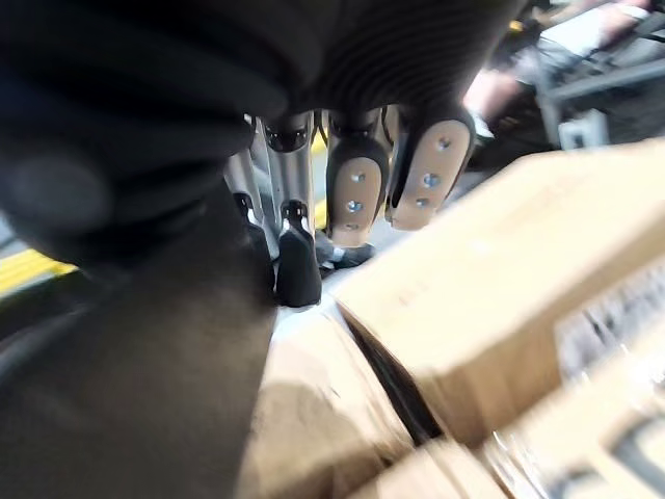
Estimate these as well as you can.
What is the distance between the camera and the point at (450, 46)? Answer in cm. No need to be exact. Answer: 6 cm.
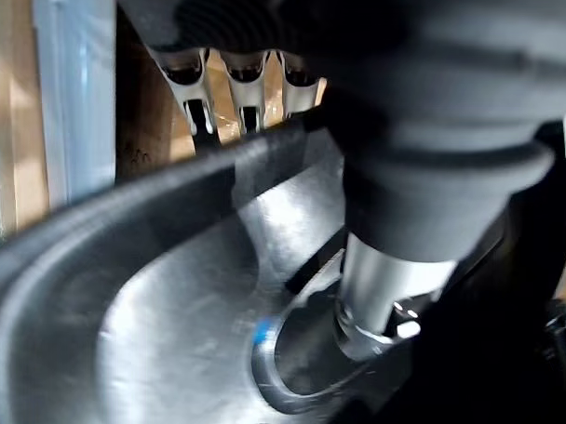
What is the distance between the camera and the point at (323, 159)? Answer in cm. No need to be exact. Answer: 12 cm.
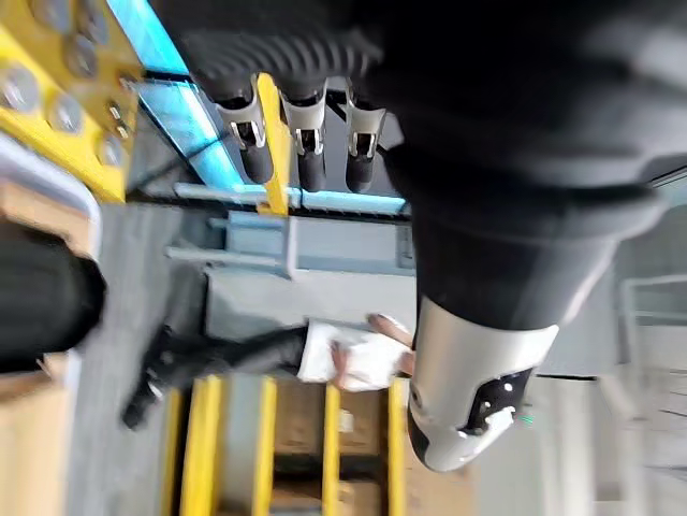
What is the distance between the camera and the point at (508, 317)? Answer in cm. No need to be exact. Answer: 9 cm.
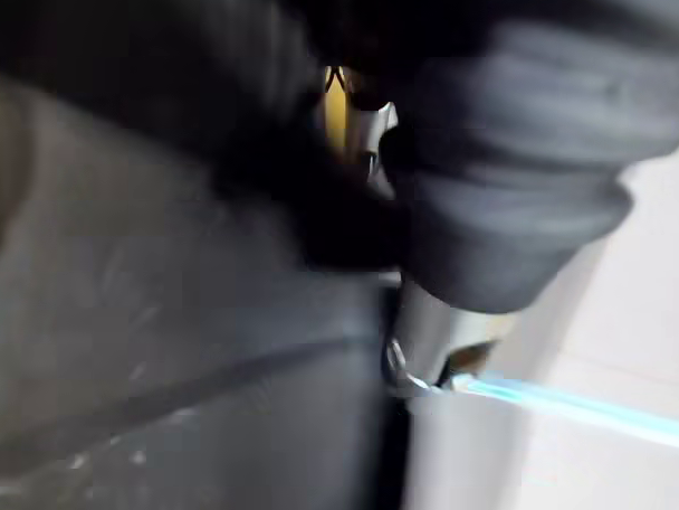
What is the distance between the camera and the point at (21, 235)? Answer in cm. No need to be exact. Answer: 11 cm.
